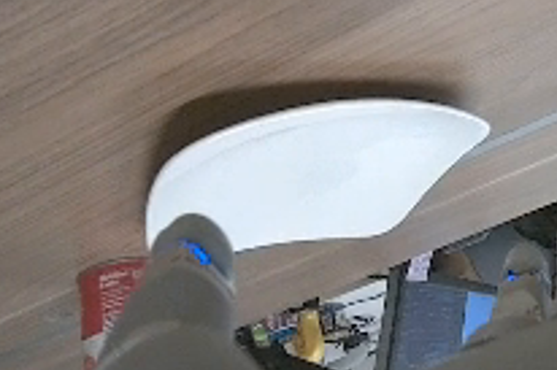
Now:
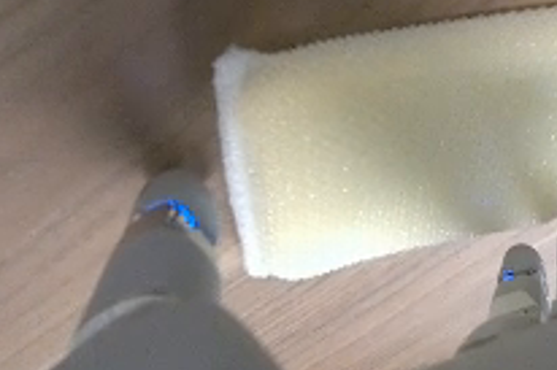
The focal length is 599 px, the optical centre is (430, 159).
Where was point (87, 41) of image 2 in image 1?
out of view
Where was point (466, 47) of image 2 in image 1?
out of view
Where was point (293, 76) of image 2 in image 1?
out of view
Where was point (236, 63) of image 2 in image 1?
out of view
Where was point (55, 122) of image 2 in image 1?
out of view
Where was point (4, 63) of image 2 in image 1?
out of view
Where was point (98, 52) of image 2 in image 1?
out of view
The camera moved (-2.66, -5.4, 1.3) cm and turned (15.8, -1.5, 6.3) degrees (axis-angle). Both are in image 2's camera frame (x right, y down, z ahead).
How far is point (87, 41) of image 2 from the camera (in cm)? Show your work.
Same point in image 1: out of view, so can't triangulate
Estimated depth ≈ 12.3 cm
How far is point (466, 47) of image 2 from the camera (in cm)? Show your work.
Same point in image 1: out of view, so can't triangulate
Estimated depth ≈ 14.9 cm
